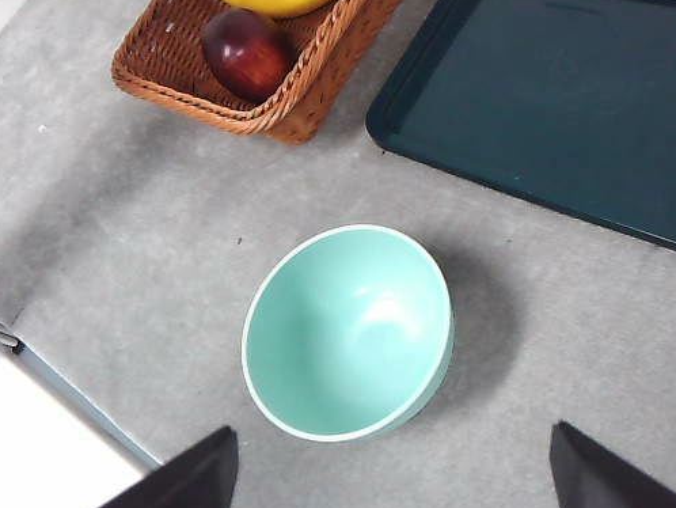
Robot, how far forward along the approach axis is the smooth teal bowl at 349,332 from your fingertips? 0.24 m
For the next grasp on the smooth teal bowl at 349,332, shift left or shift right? left
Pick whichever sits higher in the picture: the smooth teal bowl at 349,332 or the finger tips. the smooth teal bowl at 349,332
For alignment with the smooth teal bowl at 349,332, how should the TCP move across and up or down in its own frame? left by 0.03 m and down by 0.09 m
